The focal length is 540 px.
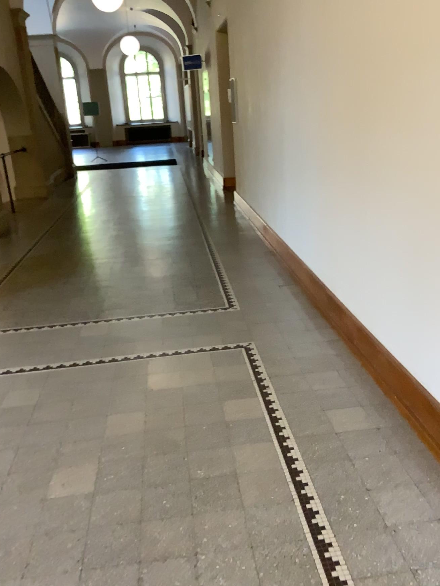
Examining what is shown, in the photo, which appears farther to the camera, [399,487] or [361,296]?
[361,296]

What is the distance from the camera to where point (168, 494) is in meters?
2.24

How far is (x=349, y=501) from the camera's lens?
2119 millimetres

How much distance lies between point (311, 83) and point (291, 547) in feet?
10.1

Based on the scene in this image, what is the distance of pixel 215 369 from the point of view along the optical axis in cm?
328

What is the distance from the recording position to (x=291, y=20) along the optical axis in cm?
415

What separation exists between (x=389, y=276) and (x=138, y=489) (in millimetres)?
1601

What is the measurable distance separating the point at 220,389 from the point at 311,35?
8.21 ft

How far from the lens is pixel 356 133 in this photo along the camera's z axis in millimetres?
3033

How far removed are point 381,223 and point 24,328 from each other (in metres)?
2.72

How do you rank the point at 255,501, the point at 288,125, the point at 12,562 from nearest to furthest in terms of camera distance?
the point at 12,562, the point at 255,501, the point at 288,125

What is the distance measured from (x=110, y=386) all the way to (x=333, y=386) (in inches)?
50.1

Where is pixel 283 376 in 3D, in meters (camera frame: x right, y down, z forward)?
(0.37, 0.48, 3.12)

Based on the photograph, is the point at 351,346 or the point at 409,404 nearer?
the point at 409,404

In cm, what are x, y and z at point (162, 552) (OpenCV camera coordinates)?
(-20, 93, 195)

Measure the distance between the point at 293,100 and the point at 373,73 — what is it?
1.70 m

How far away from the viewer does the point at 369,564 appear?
6.05ft

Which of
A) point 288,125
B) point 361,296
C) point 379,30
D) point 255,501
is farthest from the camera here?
point 288,125

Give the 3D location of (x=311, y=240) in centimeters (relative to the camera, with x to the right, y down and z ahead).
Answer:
(73, -41, 427)

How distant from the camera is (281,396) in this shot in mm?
2904

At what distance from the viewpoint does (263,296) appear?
4410 millimetres

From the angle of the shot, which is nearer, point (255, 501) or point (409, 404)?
point (255, 501)

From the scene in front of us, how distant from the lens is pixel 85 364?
345 cm
